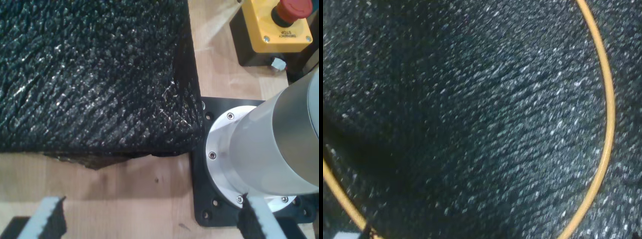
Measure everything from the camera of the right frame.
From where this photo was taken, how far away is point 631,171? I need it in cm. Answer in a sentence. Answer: In this image, the depth of point 631,171 is roughly 33.3 cm.
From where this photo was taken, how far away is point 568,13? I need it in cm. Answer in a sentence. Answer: In this image, the depth of point 568,13 is roughly 38.8 cm.
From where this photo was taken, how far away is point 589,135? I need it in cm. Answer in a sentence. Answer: In this image, the depth of point 589,135 is roughly 34.6 cm.
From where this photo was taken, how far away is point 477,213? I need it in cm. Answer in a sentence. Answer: In this image, the depth of point 477,213 is roughly 33.8 cm.
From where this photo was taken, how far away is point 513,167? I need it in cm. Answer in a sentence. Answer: In this image, the depth of point 513,167 is roughly 34.5 cm.
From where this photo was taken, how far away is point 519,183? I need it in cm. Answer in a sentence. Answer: In this image, the depth of point 519,183 is roughly 34.0 cm.
